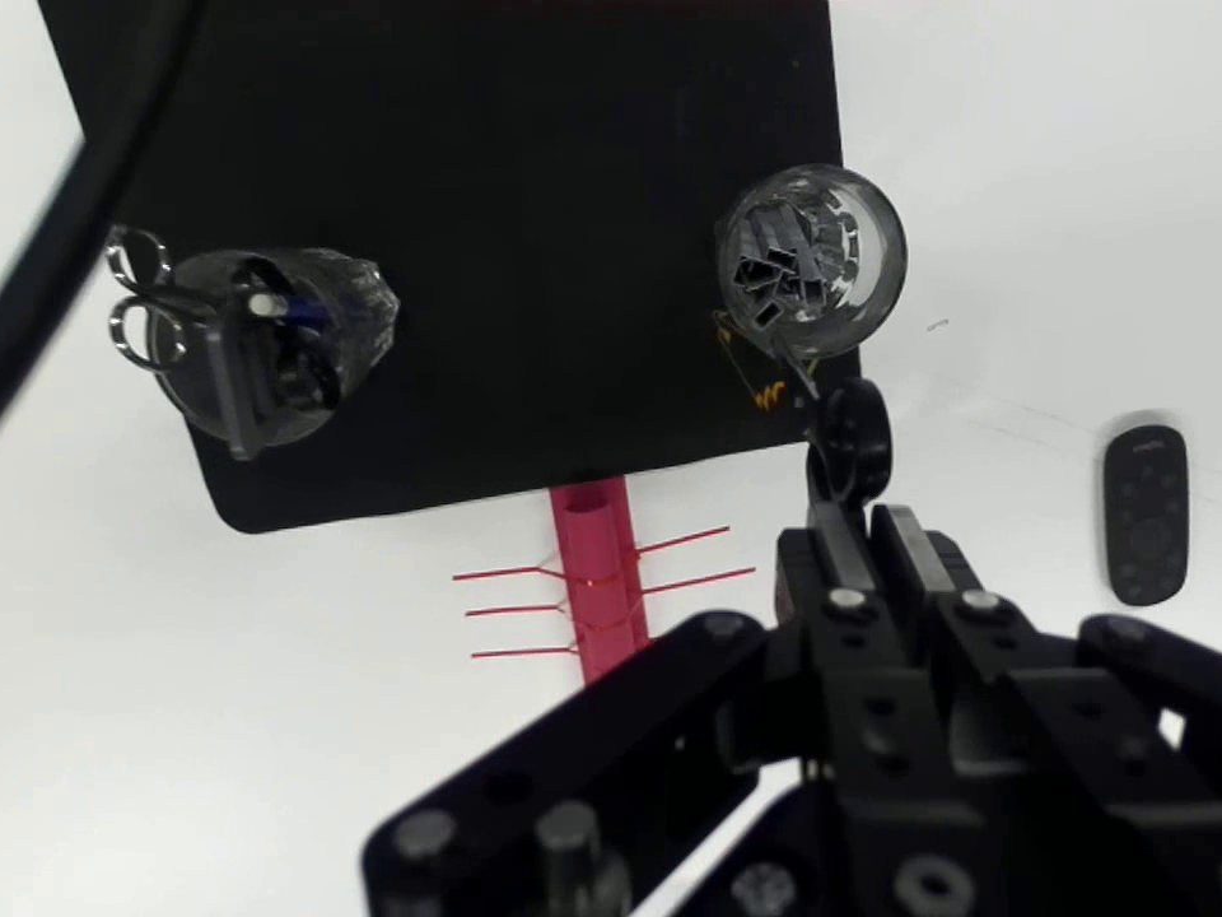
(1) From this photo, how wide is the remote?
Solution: 5.4cm
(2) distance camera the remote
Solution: 56.6cm
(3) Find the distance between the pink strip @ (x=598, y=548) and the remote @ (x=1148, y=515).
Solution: 33.5cm
